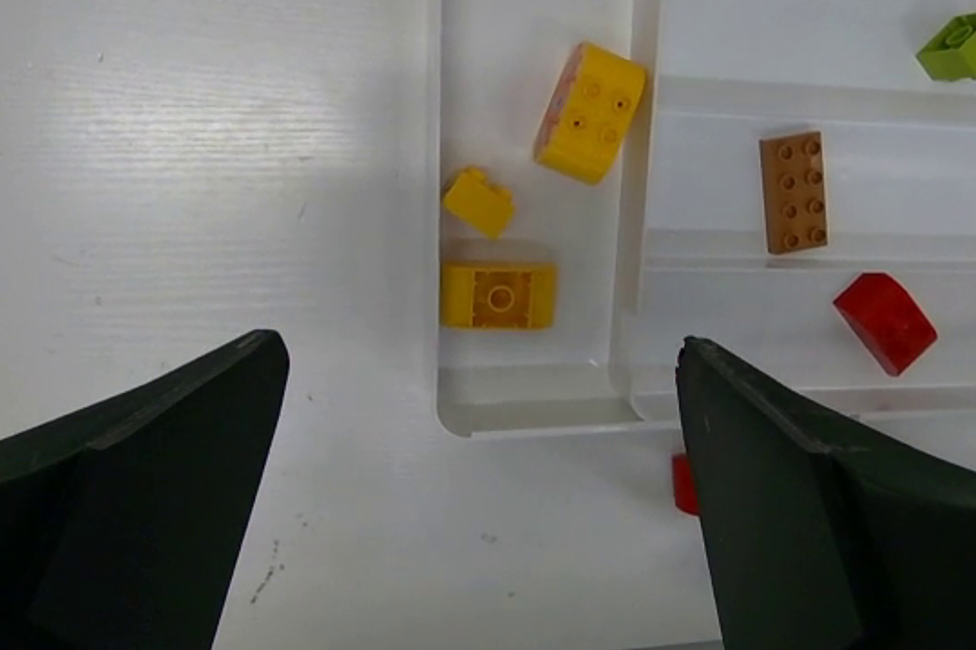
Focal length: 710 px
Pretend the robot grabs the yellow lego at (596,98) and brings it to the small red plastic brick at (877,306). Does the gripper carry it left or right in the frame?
right
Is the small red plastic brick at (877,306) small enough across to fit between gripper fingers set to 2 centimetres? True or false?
false
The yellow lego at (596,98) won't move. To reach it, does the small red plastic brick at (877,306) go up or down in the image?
up
